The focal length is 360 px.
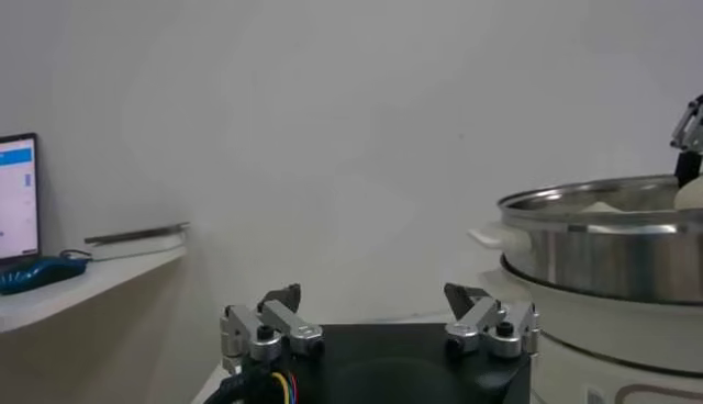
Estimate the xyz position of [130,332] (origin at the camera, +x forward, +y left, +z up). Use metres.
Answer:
(0.666, 0.419, -0.236)

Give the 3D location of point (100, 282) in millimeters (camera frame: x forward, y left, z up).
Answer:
(428, 305, -93)

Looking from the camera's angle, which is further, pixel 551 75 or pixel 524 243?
pixel 551 75

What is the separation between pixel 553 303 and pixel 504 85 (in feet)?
1.468

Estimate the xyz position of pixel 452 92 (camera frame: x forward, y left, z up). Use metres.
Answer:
(0.638, -0.172, 0.200)

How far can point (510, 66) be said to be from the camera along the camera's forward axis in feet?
2.085

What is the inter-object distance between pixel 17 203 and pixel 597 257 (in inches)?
33.41

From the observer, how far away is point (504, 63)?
2.084ft

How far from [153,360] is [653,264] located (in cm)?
76.6

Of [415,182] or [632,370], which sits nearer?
[632,370]

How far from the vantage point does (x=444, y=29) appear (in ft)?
2.068

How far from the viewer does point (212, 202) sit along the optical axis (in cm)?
65.1

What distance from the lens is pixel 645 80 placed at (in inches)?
25.13

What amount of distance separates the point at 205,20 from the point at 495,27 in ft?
1.673

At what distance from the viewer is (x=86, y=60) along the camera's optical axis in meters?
0.634

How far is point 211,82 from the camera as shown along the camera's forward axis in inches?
25.05

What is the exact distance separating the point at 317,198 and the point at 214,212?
0.189 m

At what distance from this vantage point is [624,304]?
0.888 feet

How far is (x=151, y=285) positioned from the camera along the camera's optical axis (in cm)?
66.0

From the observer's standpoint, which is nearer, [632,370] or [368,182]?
[632,370]

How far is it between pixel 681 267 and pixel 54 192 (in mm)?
876
